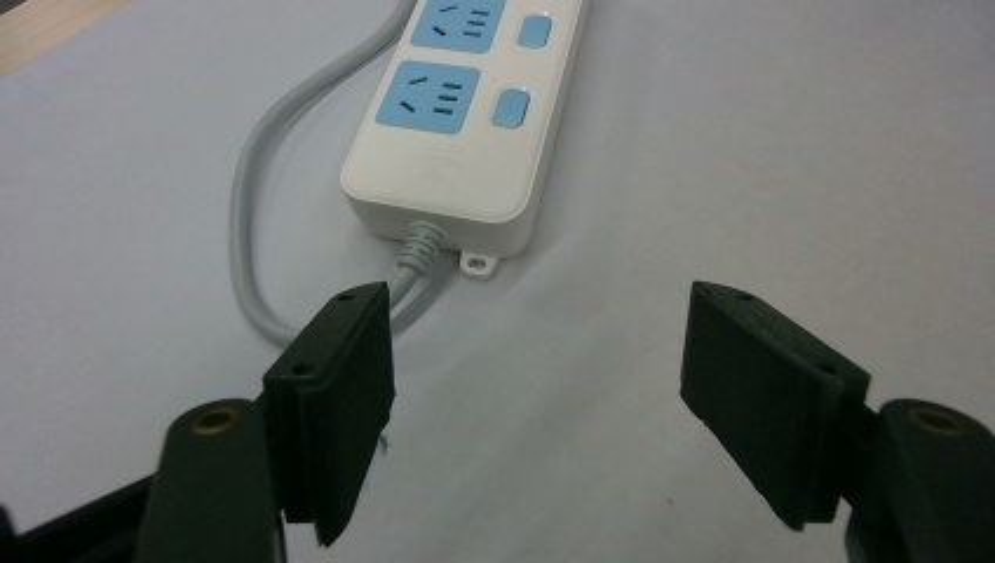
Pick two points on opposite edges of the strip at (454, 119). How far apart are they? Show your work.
Actual span ≈ 7.2 cm
Edges: (373, 99), (553, 144)
Apparent span = √((553 − 373)² + (144 − 99)²) = 186 px
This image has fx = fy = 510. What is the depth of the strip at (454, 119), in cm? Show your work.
Distance from the camera = focal length × actual span ÷ apparent span = 510 × 7.2 ÷ 186 = 19.7 cm
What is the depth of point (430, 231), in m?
0.182
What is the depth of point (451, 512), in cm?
16.3
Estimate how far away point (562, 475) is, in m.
0.165
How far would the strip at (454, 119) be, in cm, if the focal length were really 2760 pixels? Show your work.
Distance from the camera = focal length × actual span ÷ apparent span = 2760 × 7.2 ÷ 186 = 106.8 cm
